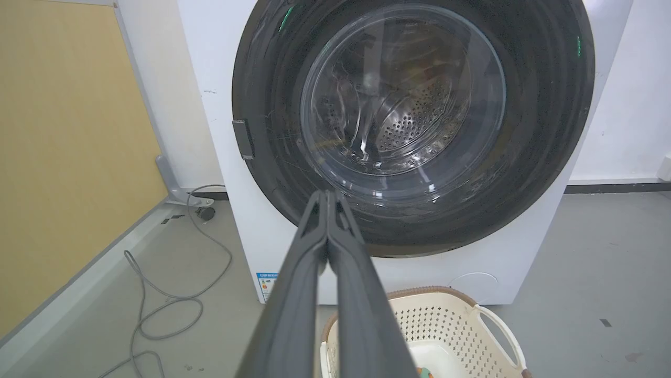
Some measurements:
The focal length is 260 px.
* **larger camera distance the spot at pixel <451, 205> or the spot at pixel <73, 126>:** the spot at pixel <73, 126>
* **the yellow panel at pixel <58, 158> vs the spot at pixel <149, 119> farther:** the spot at pixel <149, 119>
* **the spot at pixel <149, 119> / the yellow panel at pixel <58, 158> distance:** 357 mm
* **the spot at pixel <417, 92> z-depth:** 416 mm
* **the spot at pixel <215, 203> vs the spot at pixel <138, 166> closest:** the spot at pixel <138, 166>
* **the spot at pixel <534, 121> camera depth:** 351 mm
